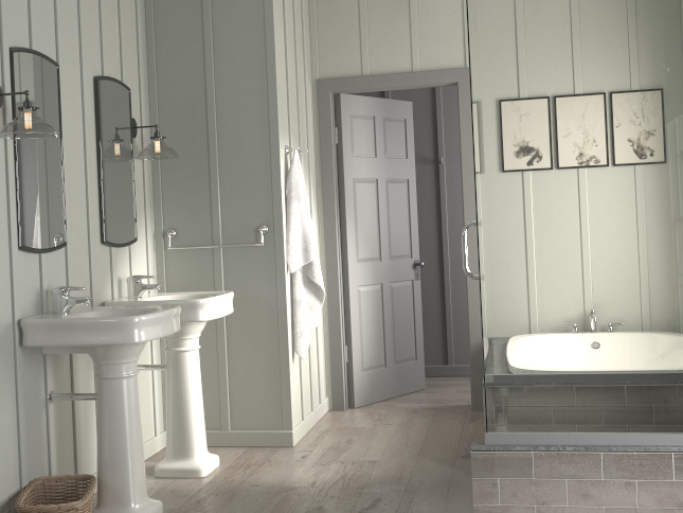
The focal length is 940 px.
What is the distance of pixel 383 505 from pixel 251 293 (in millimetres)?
1600

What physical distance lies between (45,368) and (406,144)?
3.49 m

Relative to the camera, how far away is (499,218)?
3178 millimetres

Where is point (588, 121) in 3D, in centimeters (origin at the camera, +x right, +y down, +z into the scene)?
(82, -45, 311)

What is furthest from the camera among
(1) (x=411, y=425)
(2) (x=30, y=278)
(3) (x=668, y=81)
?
(1) (x=411, y=425)

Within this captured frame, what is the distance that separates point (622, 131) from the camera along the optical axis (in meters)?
3.10

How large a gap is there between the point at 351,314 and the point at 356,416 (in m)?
0.67

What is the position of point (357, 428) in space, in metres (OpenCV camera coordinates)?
(0.09, 1.03, 5.66)

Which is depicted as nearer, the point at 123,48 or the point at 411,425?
the point at 123,48

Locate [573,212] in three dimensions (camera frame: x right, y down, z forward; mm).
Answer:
(770, -147, 3133)

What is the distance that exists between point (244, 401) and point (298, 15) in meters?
2.41

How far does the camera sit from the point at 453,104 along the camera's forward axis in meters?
7.33

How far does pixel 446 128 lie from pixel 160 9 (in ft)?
9.20

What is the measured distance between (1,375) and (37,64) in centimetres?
135

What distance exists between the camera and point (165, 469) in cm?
470

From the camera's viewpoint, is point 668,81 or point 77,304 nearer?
point 668,81

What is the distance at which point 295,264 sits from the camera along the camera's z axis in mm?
5271

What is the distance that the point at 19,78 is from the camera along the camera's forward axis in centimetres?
386

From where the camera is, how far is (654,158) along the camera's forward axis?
308 centimetres

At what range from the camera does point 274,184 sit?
17.1 ft

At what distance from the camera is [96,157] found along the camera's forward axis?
4.61 metres

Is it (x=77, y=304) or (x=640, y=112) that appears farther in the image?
(x=77, y=304)

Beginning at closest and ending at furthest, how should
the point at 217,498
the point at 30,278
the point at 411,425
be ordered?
the point at 30,278 < the point at 217,498 < the point at 411,425
